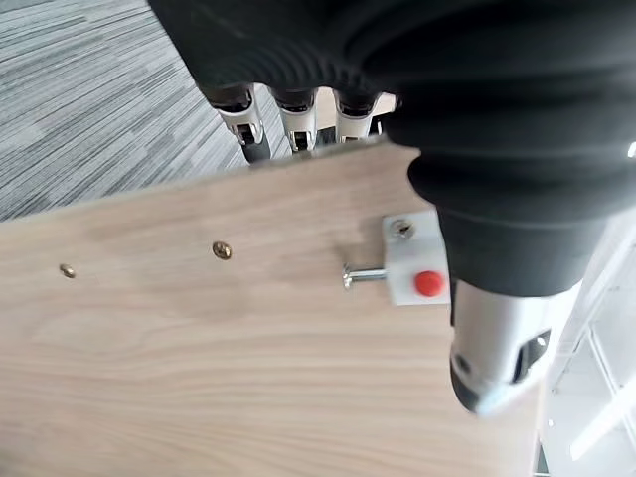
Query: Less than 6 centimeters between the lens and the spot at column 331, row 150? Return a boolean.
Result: false
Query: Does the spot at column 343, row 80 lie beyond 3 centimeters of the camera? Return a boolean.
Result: true
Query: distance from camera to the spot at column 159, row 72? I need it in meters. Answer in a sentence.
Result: Seen from the camera, the spot at column 159, row 72 lies at a depth of 1.063 meters.
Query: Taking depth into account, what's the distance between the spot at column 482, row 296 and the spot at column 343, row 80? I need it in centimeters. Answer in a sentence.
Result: distance from the spot at column 482, row 296 to the spot at column 343, row 80 is roughly 6.0 centimeters
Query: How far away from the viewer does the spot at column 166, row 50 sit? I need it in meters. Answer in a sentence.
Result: In camera coordinates, the spot at column 166, row 50 has a depth of 1.108 meters.
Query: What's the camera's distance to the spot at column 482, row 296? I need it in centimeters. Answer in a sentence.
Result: Seen from the camera, the spot at column 482, row 296 lies at a depth of 7.4 centimeters.
